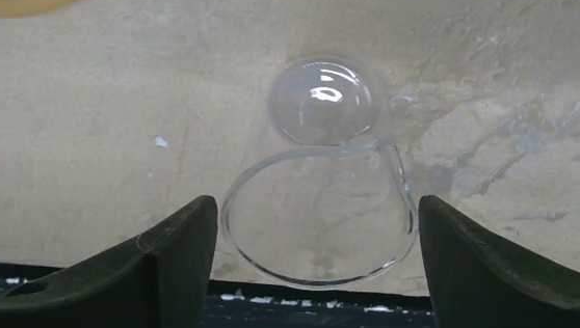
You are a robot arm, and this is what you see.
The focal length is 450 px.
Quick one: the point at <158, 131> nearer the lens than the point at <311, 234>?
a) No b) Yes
b
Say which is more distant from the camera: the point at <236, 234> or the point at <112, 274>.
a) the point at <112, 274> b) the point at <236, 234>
b
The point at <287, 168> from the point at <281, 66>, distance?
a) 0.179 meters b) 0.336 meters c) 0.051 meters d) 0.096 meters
c
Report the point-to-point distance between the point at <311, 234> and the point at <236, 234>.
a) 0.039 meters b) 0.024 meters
a
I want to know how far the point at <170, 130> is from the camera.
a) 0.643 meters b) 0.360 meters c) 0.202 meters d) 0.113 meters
c
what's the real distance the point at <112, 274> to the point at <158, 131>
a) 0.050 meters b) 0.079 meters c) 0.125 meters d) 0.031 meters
c
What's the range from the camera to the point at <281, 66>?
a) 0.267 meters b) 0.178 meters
b
